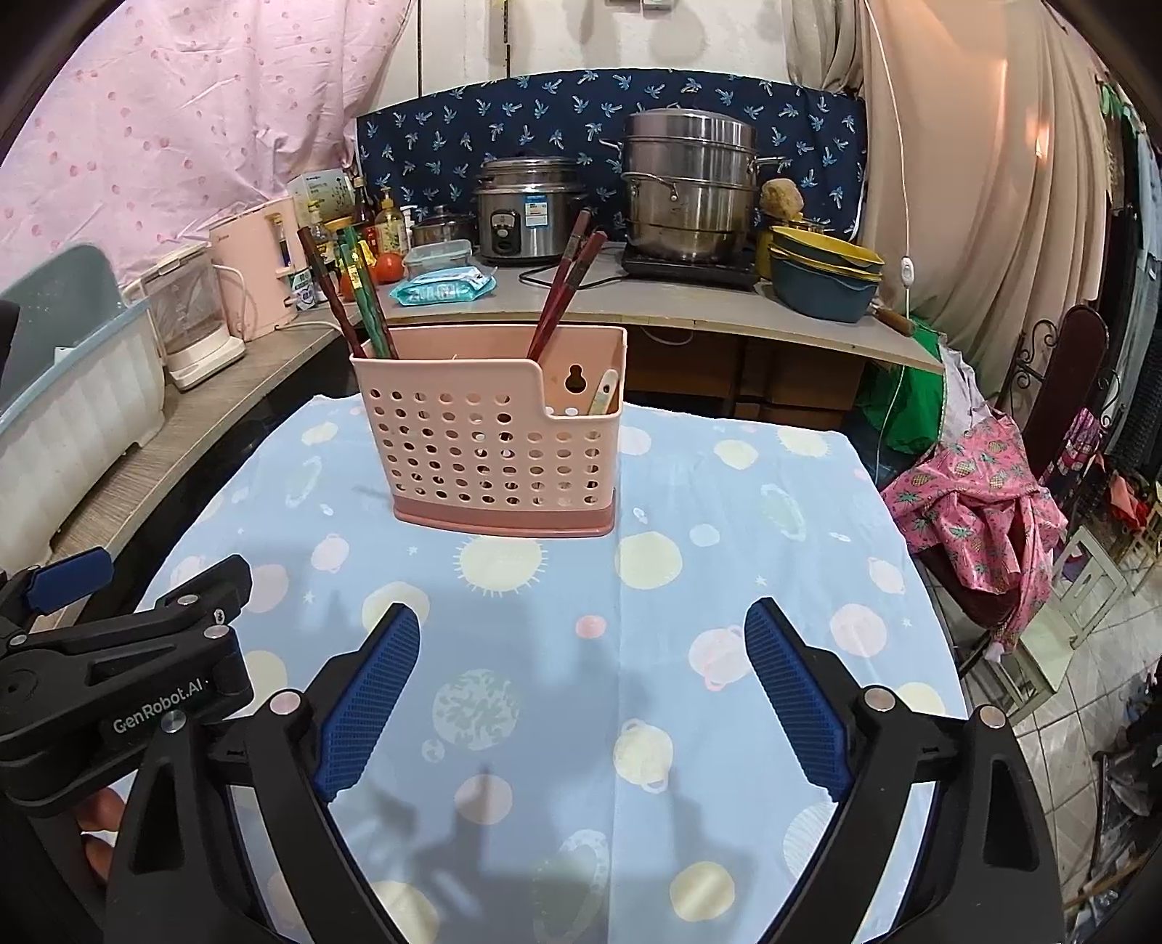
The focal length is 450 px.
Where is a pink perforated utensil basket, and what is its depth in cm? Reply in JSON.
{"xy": [481, 447], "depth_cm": 29.9}
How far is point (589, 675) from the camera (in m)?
0.26
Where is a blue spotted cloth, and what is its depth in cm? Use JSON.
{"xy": [425, 149], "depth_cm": 97.1}
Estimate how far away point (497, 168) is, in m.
0.79
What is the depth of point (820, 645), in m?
0.26
